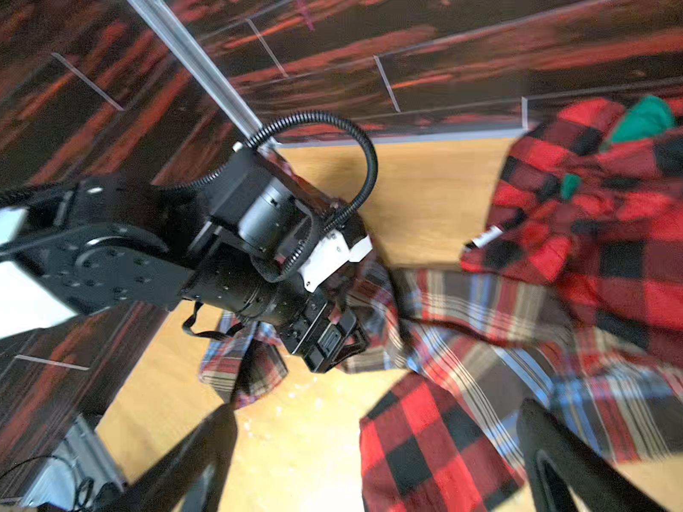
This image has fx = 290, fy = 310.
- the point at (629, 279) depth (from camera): 25 cm
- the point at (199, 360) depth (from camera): 57 cm
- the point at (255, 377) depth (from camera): 45 cm
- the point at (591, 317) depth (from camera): 27 cm
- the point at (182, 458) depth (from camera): 7 cm
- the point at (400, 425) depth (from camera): 32 cm
